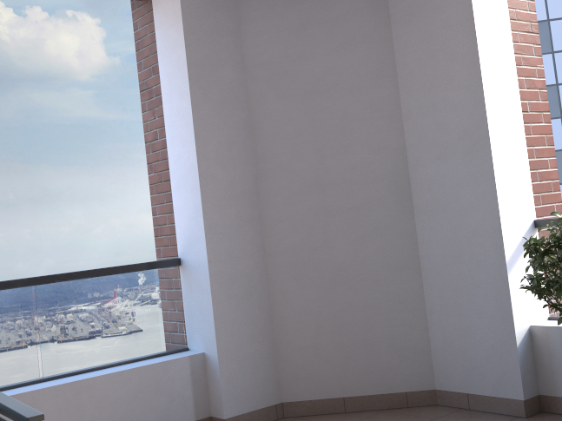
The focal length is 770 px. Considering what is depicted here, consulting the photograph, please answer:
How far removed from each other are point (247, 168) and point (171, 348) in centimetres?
126

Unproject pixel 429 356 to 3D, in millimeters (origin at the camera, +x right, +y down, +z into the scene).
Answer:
(943, 924, 4939)

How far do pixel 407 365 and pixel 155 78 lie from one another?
2.50m

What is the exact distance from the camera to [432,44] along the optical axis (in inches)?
186

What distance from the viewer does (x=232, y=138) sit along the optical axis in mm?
4988

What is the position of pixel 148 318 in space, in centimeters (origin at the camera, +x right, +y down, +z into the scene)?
(-84, 68, 490)

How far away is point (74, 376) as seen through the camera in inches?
179

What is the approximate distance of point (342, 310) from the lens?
5009mm

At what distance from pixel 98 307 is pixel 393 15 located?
8.63 ft

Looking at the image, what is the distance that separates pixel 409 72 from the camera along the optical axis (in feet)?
16.1

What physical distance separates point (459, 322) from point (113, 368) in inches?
83.3

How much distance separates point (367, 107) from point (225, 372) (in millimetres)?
1916

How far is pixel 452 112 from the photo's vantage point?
465 cm

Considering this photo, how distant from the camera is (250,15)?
16.7 feet

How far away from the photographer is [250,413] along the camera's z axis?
4.90 metres

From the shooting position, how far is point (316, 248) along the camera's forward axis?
5.03 metres

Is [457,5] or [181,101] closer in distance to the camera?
[457,5]

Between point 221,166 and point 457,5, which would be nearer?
point 457,5

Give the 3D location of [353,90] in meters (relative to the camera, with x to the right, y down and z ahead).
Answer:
(0.48, -0.78, 5.01)

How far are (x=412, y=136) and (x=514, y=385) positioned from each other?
1623 millimetres
